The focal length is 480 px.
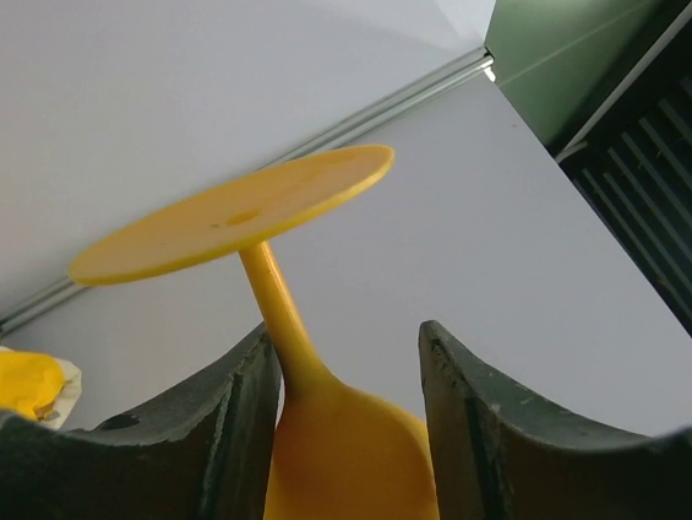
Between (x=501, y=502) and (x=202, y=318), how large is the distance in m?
0.771

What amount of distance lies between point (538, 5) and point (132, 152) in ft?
3.551

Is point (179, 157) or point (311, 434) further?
point (179, 157)

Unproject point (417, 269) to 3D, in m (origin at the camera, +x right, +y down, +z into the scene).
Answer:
(0.115, 0.015, 0.772)

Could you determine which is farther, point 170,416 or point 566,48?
point 566,48

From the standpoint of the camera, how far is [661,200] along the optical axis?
2384mm

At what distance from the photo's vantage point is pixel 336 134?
0.817 metres

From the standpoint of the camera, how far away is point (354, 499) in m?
0.115

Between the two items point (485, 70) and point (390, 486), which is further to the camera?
point (485, 70)

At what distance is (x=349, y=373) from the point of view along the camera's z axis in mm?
740

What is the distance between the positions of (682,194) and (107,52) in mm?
2605

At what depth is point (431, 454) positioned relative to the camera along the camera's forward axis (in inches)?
4.78

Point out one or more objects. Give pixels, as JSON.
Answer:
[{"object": "glass", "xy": [343, 465]}]

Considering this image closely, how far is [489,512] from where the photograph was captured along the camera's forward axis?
7.1 cm

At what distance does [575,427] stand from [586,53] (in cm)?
186.6

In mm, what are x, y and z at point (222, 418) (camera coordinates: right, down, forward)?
(-21, 27, 81)

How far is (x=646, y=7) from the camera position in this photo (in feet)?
5.046

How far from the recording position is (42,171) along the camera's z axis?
56.8 centimetres
